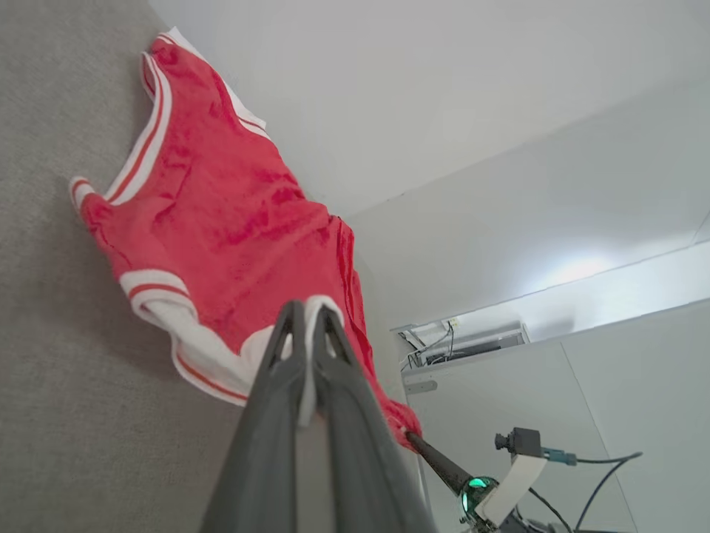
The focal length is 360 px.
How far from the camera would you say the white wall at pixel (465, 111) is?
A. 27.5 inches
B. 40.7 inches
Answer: A
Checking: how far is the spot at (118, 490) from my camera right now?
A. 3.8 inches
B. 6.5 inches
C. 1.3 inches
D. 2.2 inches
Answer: B
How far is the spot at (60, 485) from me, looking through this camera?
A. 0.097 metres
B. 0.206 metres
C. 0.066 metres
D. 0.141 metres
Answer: D
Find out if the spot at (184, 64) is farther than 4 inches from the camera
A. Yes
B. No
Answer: A
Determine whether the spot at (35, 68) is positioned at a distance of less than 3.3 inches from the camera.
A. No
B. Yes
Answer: A
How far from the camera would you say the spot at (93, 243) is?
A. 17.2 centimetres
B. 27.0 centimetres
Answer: A
